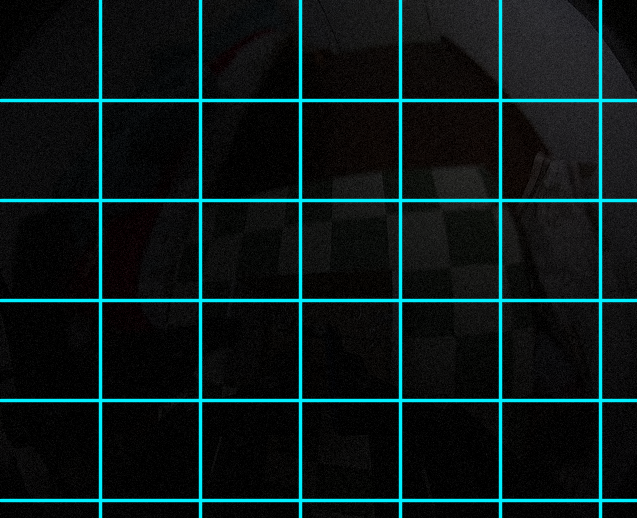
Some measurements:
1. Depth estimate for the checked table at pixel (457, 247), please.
about 26.5 centimetres
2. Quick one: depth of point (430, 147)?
about 84.0 centimetres
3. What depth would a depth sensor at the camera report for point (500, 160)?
about 71.4 centimetres
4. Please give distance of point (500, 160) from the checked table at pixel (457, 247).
about 84.0 centimetres
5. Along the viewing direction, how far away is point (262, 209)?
about 39.4 centimetres
